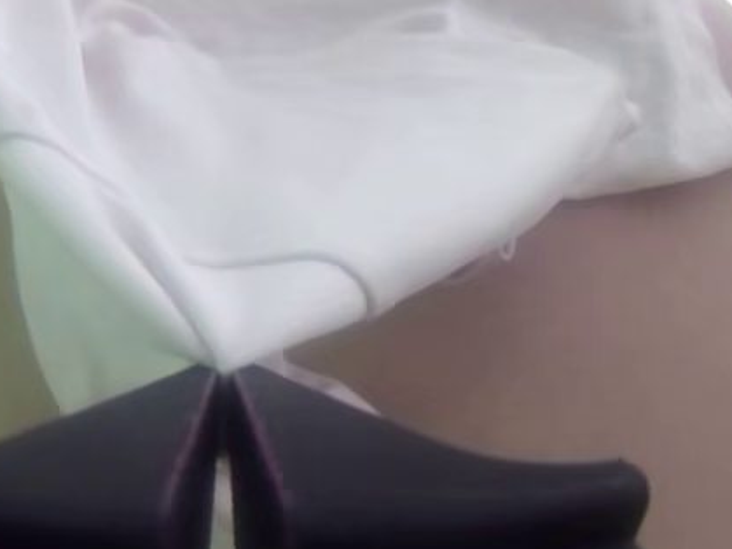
Guess how far pixel 360,387 is from the lens. 30.3 cm
dist pixel 652,228 to pixel 353,385? 18.8 cm
I want to know how far pixel 526,404 is from the camera. 29.6 cm
